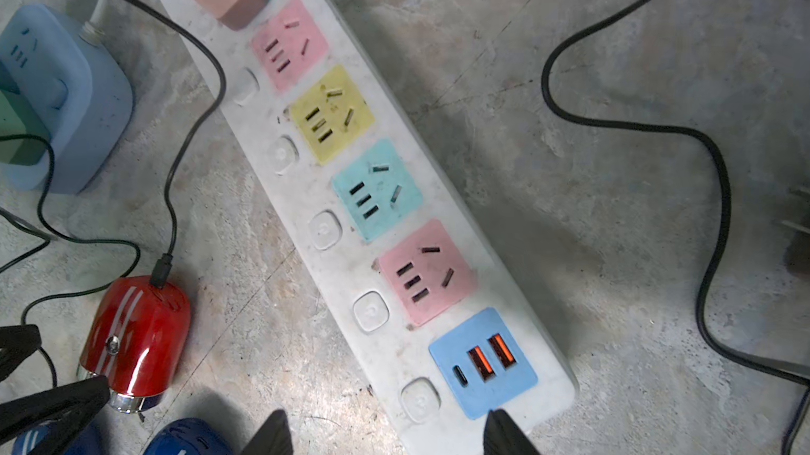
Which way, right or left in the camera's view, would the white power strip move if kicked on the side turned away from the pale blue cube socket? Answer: Left
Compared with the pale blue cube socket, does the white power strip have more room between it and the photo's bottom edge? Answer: No
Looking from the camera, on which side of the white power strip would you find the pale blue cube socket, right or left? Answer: Left
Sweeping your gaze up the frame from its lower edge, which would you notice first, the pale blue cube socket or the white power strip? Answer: The white power strip
